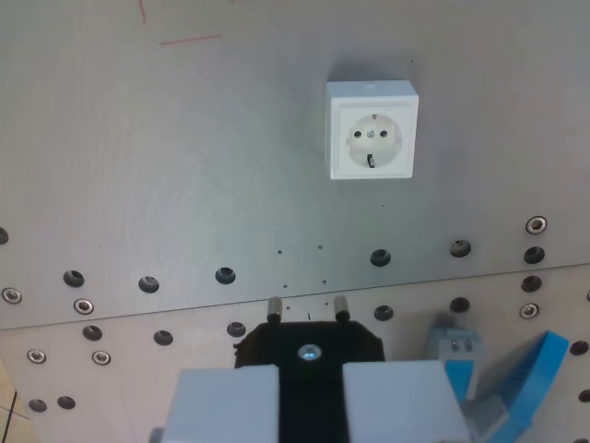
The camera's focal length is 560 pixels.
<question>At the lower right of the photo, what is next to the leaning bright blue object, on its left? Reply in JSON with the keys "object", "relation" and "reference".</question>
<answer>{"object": "small grey and blue block", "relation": "next to", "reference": "leaning bright blue object"}</answer>
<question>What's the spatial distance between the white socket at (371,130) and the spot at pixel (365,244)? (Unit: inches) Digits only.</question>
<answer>4.6</answer>
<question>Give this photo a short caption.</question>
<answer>Gripper over a drilled metal surface</answer>
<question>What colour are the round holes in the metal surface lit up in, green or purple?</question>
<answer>Neither; the holes look dark.</answer>
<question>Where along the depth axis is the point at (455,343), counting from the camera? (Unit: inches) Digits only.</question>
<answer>19.6</answer>
